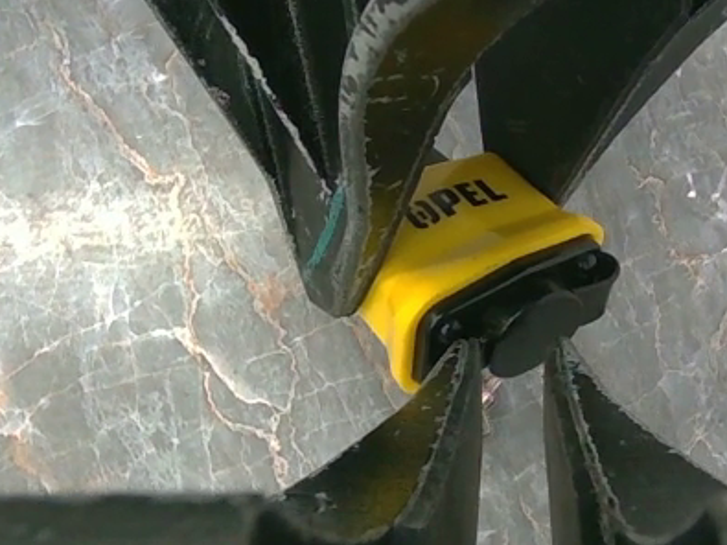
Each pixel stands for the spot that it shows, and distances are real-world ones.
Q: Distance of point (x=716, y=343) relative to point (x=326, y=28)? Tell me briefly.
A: 20.6 cm
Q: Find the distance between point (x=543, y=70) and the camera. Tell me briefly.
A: Looks like 15.2 cm.
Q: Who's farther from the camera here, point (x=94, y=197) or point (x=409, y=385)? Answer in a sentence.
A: The farther one is point (x=94, y=197).
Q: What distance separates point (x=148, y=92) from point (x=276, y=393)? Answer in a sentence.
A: That's roughly 10.3 cm.
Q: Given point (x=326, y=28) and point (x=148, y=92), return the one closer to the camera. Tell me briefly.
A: point (x=326, y=28)
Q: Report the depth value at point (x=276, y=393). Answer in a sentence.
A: It's roughly 25.4 cm from the lens.
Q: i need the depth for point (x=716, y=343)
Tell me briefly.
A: Depth: 26.5 cm.
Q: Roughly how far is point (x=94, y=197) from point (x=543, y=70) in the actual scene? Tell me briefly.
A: Roughly 15.9 cm in a straight line.
